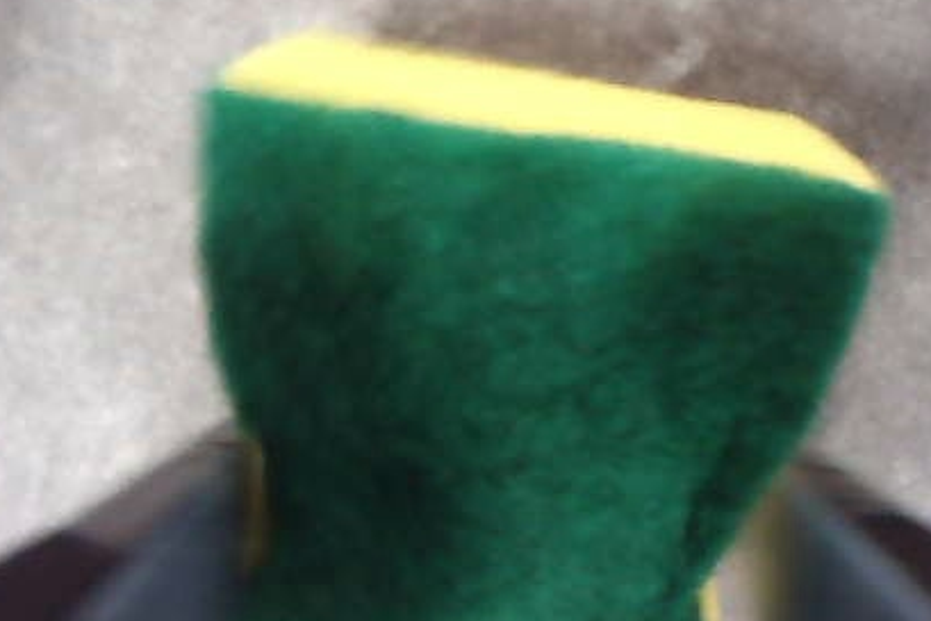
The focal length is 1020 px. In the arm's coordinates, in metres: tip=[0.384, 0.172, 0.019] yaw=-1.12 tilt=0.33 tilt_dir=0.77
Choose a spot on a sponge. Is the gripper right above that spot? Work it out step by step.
Sponge: at (533, 312)
Where the gripper would land: (497, 434)
Error right in the image: about 0.006 m
Error up in the image: about 0.019 m
Image right, in the arm's axes = (cos(yaw), sin(yaw)) = (cos(-1.12), sin(-1.12)) = (0.436, -0.900)
Image up, in the arm's axes = (-sin(yaw), cos(yaw)) = (0.900, 0.436)
Move = error right * image right + error up * image up = 0.006 * (0.436, -0.900) + 0.019 * (0.900, 0.436) = (0.020, 0.003) m
Goal = tip + move = (0.384, 0.172) + (0.020, 0.003) = (0.404, 0.175) m
Distance to move = sqrt(0.020^2 + 0.003^2) = 0.02022 m
Lined up (within 0.02 m)? 0.02022 >= 0.02, so no
